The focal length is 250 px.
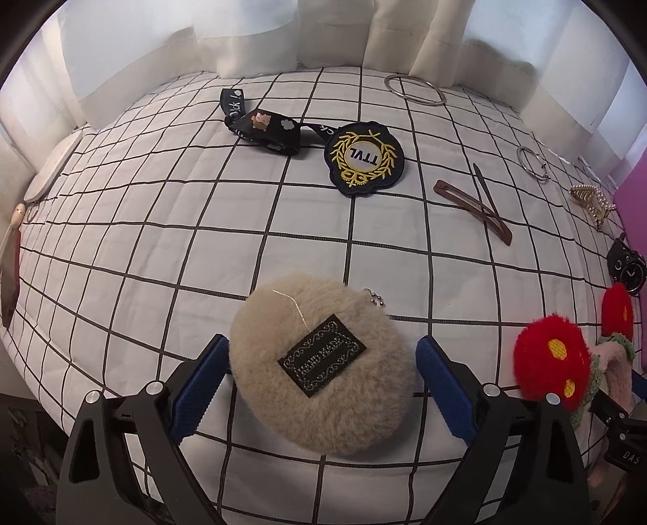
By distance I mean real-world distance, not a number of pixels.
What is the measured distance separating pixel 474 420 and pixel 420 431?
5.3 centimetres

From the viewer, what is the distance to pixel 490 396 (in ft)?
0.20

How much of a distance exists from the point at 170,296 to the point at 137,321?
0.03 meters

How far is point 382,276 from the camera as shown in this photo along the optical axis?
12.9 centimetres

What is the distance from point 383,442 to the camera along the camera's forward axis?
0.314 feet

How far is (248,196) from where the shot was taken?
0.15 meters

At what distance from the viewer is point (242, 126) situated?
0.493ft

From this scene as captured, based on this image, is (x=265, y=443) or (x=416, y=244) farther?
(x=416, y=244)

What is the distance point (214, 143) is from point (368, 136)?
0.12 metres

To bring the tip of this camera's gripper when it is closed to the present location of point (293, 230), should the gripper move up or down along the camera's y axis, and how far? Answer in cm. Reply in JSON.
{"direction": "up", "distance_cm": 5.7}

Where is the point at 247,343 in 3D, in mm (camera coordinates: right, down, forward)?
(-29, 28, 88)

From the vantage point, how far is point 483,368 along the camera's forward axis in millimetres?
108

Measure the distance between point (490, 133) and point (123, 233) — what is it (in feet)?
1.15

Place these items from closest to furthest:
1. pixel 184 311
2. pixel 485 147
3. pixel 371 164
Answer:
pixel 184 311 < pixel 371 164 < pixel 485 147

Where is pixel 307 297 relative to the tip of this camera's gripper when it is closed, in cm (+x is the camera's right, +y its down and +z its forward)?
(-0.5, -2.5, -4.1)

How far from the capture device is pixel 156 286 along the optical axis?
12.5 centimetres

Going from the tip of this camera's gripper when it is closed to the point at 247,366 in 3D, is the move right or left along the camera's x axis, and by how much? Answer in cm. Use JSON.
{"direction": "left", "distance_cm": 2.8}

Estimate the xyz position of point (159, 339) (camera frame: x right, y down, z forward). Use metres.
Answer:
(-0.091, 0.039, 0.113)

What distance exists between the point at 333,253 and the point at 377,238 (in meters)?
0.03

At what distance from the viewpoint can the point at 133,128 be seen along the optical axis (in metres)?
0.20

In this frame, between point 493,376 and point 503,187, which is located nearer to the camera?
point 493,376

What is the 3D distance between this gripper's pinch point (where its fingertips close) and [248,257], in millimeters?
58

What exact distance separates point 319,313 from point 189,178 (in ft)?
0.48

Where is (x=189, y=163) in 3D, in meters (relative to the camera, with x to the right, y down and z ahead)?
(-0.106, -0.084, 0.163)

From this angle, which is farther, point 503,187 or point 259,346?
point 503,187

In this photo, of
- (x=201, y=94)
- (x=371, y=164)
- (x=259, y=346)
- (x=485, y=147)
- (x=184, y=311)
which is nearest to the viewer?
(x=259, y=346)

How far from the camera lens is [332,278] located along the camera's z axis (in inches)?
5.04
